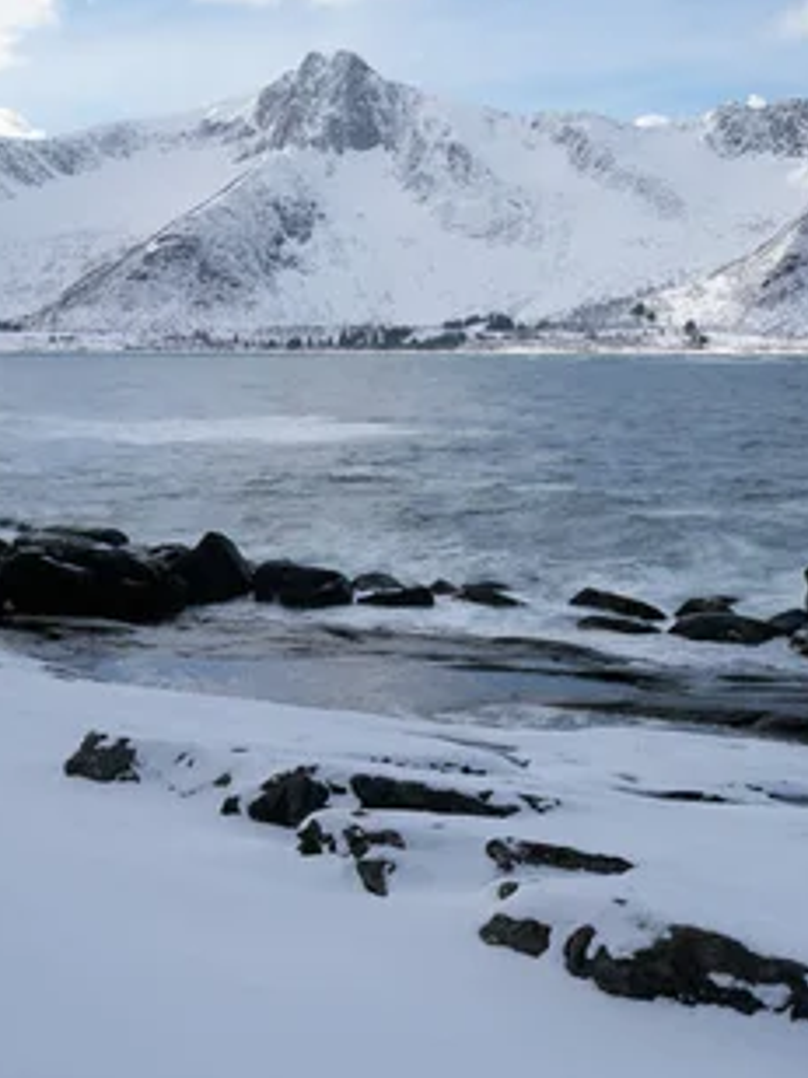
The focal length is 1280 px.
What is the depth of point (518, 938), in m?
6.43
